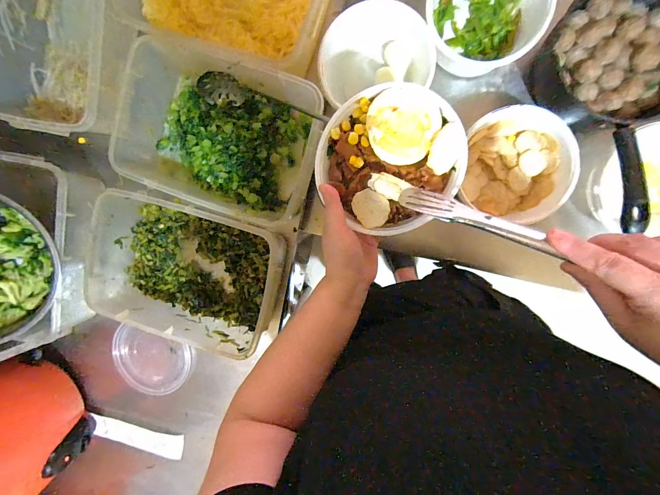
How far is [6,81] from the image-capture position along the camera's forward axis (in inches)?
19.71

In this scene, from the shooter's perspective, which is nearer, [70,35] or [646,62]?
[646,62]

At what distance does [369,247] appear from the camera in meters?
0.39

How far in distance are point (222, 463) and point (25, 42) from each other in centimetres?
74.5

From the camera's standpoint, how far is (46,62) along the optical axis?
544 mm

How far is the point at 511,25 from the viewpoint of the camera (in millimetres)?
470

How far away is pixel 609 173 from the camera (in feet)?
1.40

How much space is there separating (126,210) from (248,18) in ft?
1.24

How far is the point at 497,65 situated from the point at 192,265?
619mm

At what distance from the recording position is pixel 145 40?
1.508 feet

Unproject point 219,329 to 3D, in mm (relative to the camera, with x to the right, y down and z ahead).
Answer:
(-194, 143, 515)

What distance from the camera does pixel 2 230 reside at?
507mm

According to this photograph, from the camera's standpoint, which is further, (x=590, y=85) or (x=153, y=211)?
(x=153, y=211)

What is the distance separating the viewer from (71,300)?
52.4cm

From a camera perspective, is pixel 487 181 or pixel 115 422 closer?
pixel 487 181

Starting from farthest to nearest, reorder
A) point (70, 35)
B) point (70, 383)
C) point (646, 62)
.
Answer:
point (70, 383) → point (70, 35) → point (646, 62)

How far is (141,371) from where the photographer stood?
23.76 inches

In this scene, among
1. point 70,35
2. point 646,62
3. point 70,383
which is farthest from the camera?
point 70,383

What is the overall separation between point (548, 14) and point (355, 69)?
285 mm

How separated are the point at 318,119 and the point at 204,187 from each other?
0.797 ft

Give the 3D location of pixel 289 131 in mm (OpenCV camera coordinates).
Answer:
(-71, -197, 504)

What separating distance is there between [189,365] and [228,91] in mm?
516

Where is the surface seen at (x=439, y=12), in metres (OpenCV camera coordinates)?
(0.179, -0.385, 0.483)
